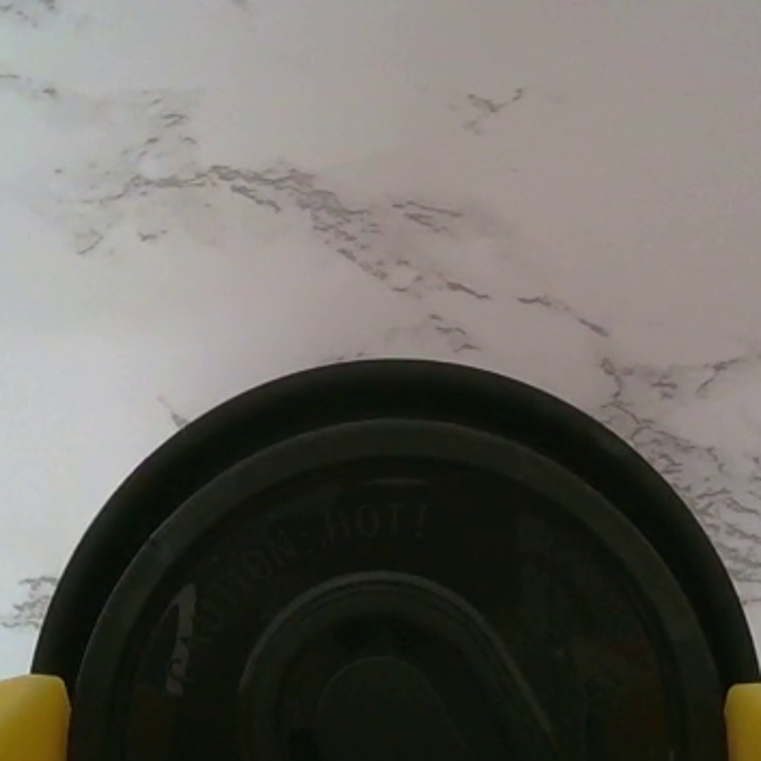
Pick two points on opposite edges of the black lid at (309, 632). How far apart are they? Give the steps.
Physical size ≈ 8.2 cm
Edges: (42, 632), (749, 632)
Size in the image = 749 - 42 = 707 px
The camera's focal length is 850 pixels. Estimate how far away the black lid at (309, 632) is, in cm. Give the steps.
Distance = focal length × physical size / size in the image = 850 × 8.2 / 707 = 9.9 cm
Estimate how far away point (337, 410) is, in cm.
10.8
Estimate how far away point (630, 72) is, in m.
0.186
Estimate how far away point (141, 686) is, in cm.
9.4
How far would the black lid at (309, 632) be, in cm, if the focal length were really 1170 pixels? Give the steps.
Distance = focal length × physical size / size in the image = 1170 × 8.2 / 707 = 13.6 cm
